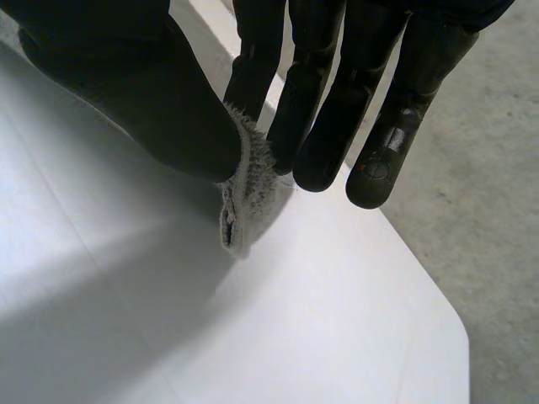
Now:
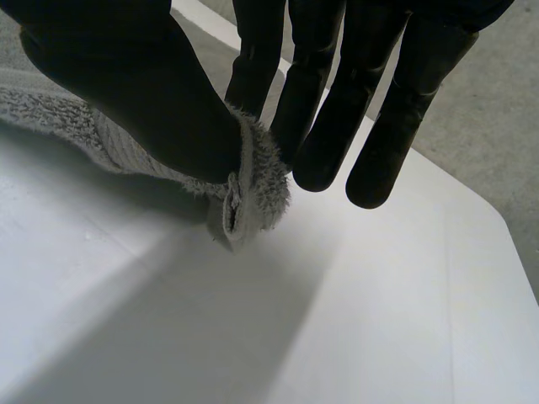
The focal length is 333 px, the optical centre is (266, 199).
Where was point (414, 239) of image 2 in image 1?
[378, 355]
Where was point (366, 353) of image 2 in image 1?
out of view
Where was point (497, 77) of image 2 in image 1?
[498, 214]
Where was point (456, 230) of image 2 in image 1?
[419, 348]
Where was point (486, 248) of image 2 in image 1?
[440, 371]
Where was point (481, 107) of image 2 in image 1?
[478, 233]
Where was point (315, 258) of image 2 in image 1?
[288, 367]
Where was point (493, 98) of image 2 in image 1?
[490, 231]
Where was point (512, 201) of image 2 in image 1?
[480, 324]
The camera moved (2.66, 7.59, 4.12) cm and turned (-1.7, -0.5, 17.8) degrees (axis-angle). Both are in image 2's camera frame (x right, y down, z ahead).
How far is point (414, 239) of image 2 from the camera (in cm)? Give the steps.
Match in image 1: (378, 355)
Lens distortion: small
Without the rotation = (378, 355) rotated by (1.7, 0.5, -17.8) degrees = (420, 302)
Parallax in y = 302 - 239 = 63 px
Pixels from centre = 302 - 199 = 103 px
Depth = (focal length · move down - pixels from centre · move ahead) / parallax = (333 · 7.59 - 103 · 4.12) / 63 = (2527.47 - 424.36) / 63 = 2103.11 / 63 = 33.4 cm
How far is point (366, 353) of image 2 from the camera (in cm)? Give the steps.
Match in image 1: out of view, so can't triangulate
Depth ≈ 19.6 cm
